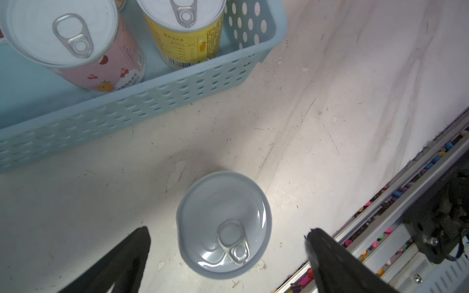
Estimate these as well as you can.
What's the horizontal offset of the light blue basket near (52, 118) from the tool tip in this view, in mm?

left by 102

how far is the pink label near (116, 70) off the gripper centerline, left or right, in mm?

left by 100

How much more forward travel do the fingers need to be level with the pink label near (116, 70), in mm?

94

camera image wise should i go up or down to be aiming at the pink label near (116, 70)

up

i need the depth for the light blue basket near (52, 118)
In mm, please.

94

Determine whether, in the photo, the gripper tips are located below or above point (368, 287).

above

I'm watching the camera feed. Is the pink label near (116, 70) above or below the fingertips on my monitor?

above

